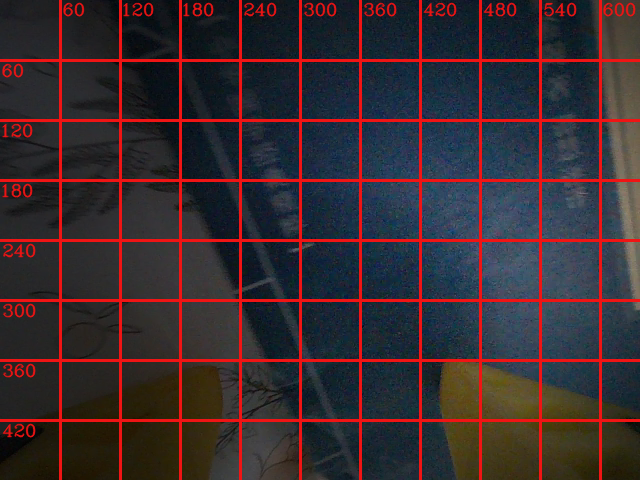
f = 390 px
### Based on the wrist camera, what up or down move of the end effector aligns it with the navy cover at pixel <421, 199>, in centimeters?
up by 4.1

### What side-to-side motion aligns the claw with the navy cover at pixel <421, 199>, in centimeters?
right by 2.1

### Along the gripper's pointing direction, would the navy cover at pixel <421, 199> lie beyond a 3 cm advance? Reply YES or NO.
NO

